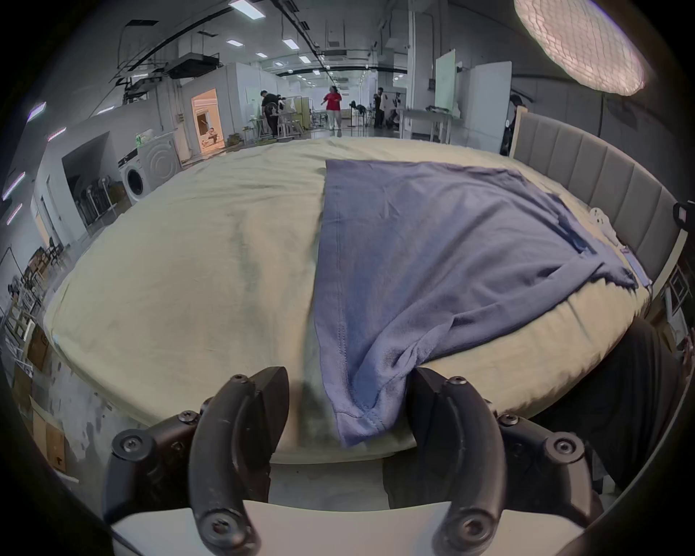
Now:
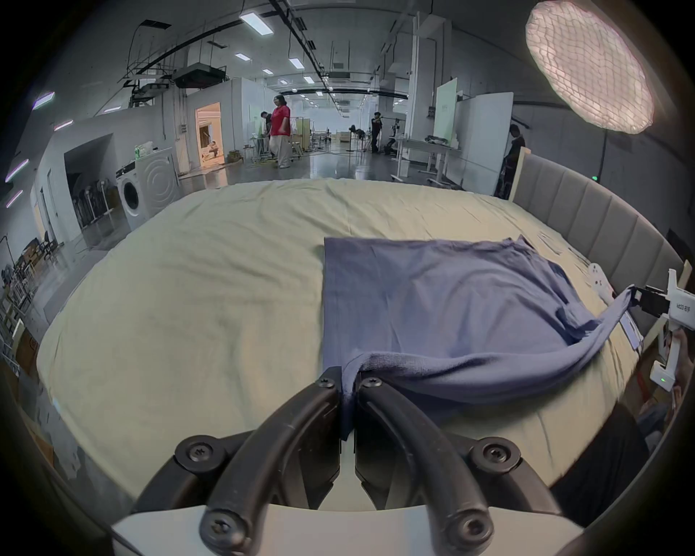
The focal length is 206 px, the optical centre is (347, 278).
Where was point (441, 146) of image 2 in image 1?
[442, 115]
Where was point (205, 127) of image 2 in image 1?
[203, 115]
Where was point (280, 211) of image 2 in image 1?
[285, 156]
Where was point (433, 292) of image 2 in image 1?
[428, 188]
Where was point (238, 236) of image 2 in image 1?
[246, 173]
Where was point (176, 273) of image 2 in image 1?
[188, 202]
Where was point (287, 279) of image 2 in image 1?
[292, 185]
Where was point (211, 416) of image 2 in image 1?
[206, 274]
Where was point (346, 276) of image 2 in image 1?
[346, 179]
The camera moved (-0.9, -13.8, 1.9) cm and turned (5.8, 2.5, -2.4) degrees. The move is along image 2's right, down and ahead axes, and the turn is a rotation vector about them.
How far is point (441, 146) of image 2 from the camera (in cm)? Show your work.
Match in image 1: (442, 115)
Lens distortion: too large to triangulate
Depth ≈ 261.7 cm
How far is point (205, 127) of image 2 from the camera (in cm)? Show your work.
Match in image 1: (203, 115)
Lens distortion: too large to triangulate
Depth ≈ 454.9 cm
